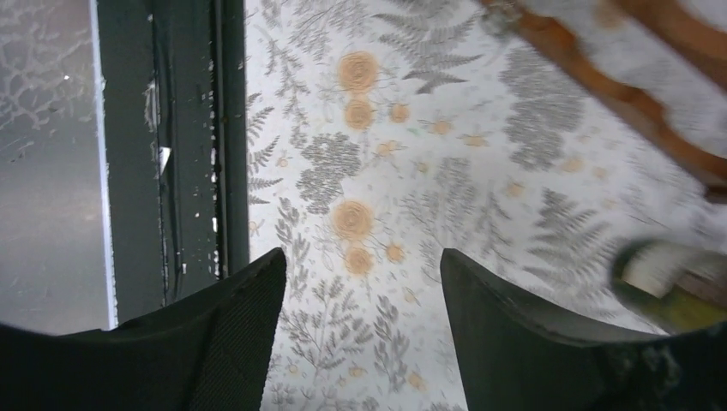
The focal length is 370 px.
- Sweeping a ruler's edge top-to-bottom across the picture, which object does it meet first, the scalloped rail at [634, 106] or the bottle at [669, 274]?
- the scalloped rail
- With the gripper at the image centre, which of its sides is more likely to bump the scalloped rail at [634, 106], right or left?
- right
